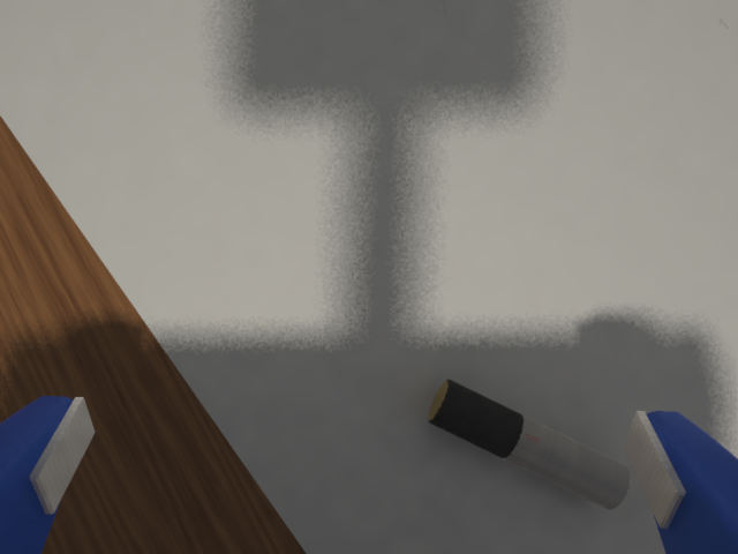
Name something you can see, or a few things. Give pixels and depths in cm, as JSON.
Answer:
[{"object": "battery", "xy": [529, 444], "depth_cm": 12.6}]

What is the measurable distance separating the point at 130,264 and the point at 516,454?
95 millimetres

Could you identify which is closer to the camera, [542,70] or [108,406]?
[108,406]

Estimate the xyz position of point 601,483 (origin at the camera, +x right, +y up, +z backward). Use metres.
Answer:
(0.049, -0.044, -0.126)

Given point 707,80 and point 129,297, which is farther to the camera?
point 707,80

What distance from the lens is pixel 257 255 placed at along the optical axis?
139 mm

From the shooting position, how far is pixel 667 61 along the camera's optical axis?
0.159 m

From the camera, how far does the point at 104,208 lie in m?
0.137

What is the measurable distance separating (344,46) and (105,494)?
118 millimetres

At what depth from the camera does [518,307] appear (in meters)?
0.142

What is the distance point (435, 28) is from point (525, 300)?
0.242 ft

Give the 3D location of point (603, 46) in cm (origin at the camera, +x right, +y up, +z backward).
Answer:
(6.2, 6.1, -15.8)

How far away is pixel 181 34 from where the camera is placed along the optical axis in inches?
5.79

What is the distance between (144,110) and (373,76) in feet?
0.184

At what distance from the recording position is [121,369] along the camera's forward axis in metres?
0.132

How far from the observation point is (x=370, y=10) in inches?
6.03

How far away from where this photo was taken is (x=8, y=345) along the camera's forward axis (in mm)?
131
